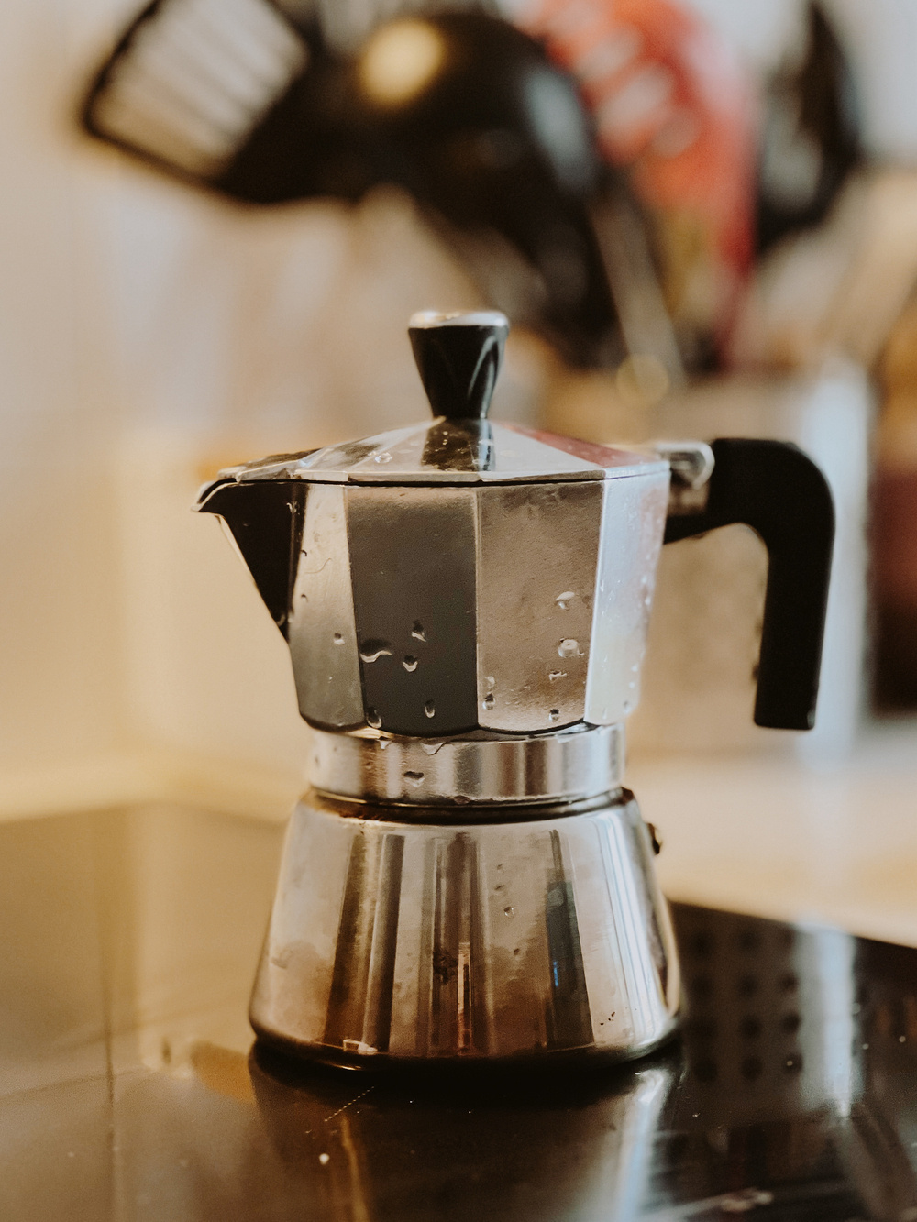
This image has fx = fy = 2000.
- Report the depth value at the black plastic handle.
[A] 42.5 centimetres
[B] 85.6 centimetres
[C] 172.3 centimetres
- A
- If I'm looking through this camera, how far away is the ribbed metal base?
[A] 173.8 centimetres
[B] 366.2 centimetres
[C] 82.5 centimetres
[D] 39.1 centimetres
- D
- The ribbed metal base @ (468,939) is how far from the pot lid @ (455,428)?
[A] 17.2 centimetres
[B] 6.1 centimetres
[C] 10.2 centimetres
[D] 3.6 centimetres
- C
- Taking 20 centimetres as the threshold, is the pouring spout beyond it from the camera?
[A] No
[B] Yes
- B
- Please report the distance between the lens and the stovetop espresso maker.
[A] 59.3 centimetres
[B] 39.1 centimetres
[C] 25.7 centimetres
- B
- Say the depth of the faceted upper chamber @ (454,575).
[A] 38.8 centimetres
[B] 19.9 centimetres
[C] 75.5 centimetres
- A
